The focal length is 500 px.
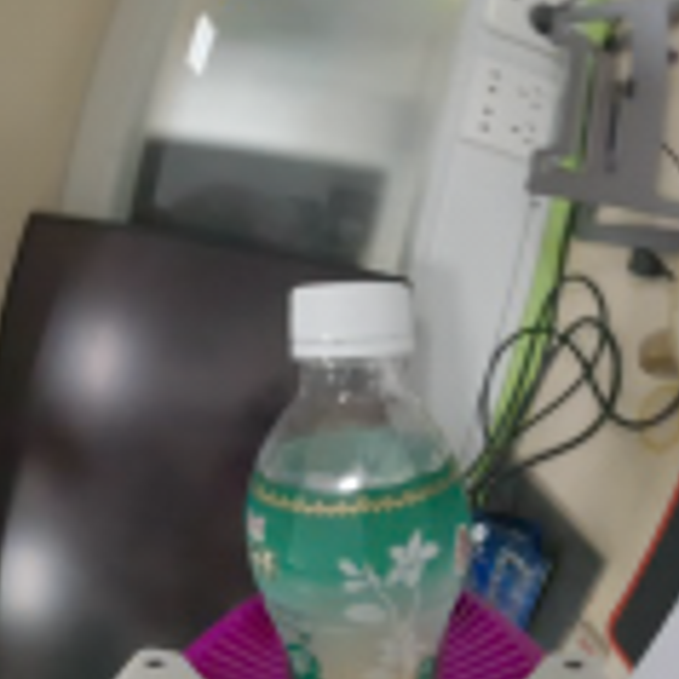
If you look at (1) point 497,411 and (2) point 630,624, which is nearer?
(2) point 630,624

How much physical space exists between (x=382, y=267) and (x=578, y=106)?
224 millimetres

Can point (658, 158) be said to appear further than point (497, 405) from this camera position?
No

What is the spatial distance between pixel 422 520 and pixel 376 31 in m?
0.447

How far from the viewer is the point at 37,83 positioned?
0.952 ft

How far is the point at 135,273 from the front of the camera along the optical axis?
35.1 centimetres

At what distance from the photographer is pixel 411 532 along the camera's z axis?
90mm

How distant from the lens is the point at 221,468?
0.348 metres

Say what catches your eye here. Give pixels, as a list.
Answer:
- frosted glass partition (319, 25)

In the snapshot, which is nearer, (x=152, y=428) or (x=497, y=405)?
(x=152, y=428)

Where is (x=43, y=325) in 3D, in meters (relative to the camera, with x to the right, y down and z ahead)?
(-0.225, -0.015, 0.335)

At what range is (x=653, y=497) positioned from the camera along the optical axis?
0.859ft

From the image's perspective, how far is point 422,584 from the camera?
92mm

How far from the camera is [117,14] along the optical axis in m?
0.359

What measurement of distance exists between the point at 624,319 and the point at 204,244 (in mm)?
320

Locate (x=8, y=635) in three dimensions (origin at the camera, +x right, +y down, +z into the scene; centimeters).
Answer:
(-28.7, 24.2, 29.7)

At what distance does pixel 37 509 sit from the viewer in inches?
12.58

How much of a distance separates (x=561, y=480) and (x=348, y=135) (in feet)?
1.142
